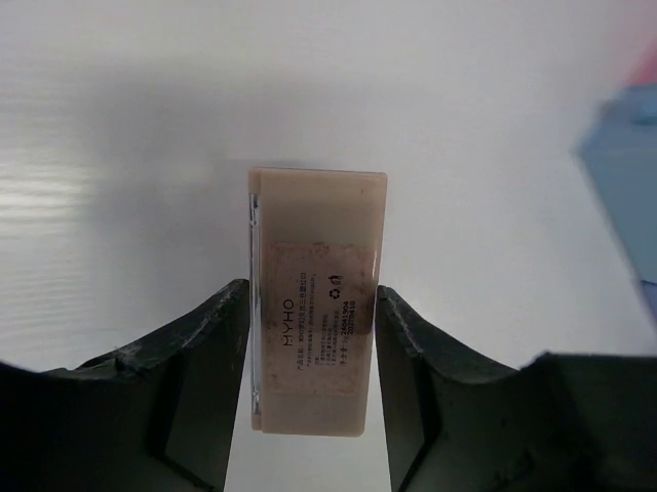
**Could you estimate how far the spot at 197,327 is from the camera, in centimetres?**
Roughly 9.9 centimetres.

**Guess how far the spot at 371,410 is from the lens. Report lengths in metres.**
Roughly 0.269 metres.

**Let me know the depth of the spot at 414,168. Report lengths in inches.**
Roughly 10.0 inches.

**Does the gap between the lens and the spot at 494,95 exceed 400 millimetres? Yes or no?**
No.

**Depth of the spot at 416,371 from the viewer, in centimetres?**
Roughly 7.3 centimetres.

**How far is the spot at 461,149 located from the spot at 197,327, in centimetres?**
Roughly 22.8 centimetres.

